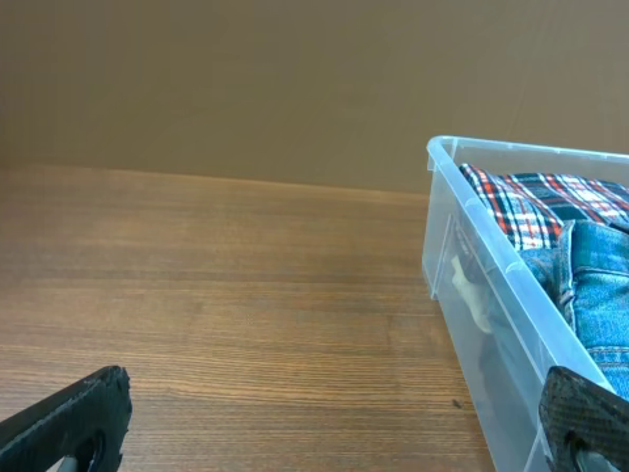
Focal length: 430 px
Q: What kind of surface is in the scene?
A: It is a brown surface with a wood grain.
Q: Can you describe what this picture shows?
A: A gripper's two dark fingers reach into view above a wood-grain surface, with a clear plastic bin of folded fabrics on the right.
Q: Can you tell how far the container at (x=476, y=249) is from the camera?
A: 10.5 inches
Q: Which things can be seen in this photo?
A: A clear plastic bin, a plaid cloth, blue denim, and two dark gripper fingers are in view.
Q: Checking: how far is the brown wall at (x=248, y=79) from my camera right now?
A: 21.6 inches
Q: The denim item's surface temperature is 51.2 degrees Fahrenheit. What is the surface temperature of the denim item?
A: The denim item's surface temperature is 51.2 degrees Fahrenheit.
